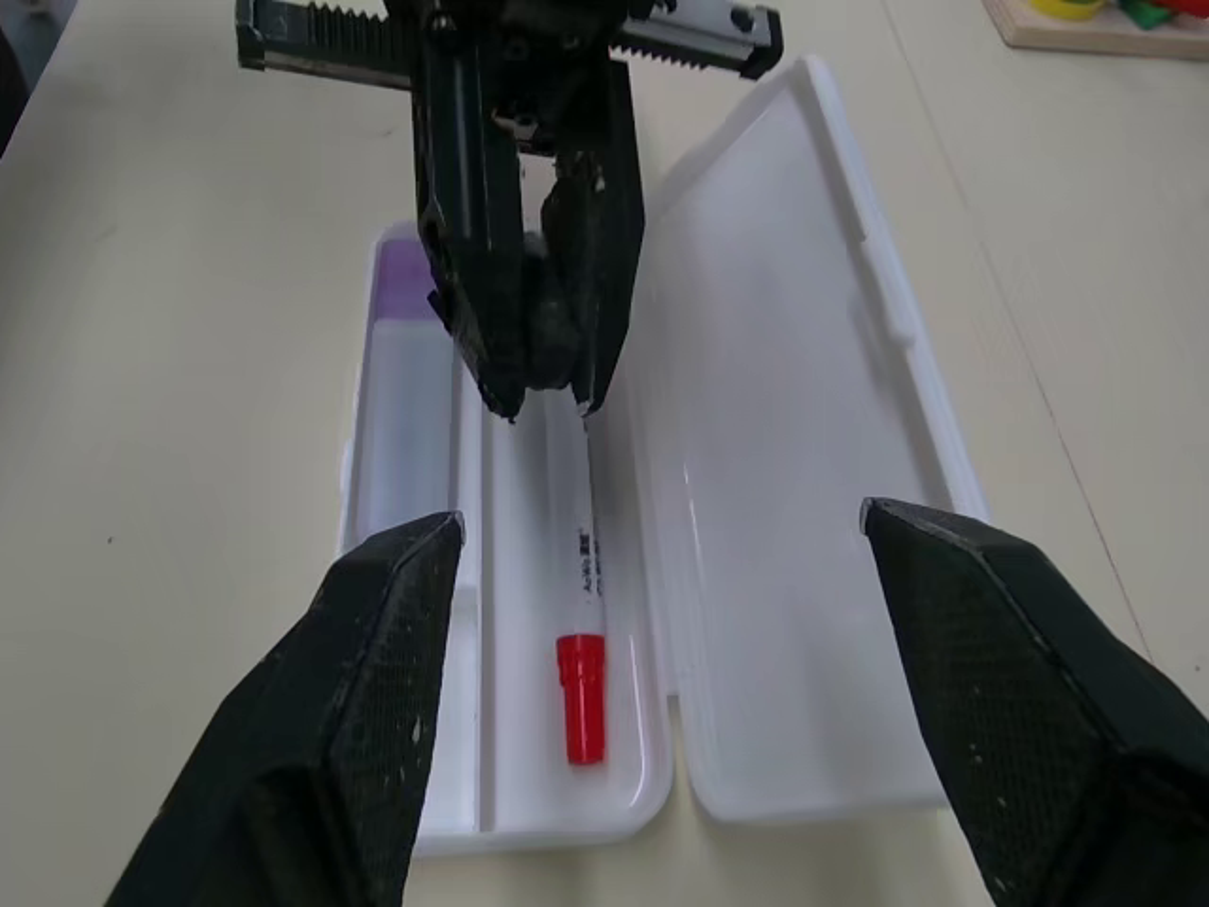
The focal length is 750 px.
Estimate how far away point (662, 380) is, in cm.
24.5
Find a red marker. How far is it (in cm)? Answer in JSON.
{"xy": [577, 558], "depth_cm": 21.3}
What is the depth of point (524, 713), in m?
0.200
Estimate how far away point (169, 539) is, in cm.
21.2
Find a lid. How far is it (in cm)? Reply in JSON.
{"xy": [779, 297], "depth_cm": 19.4}
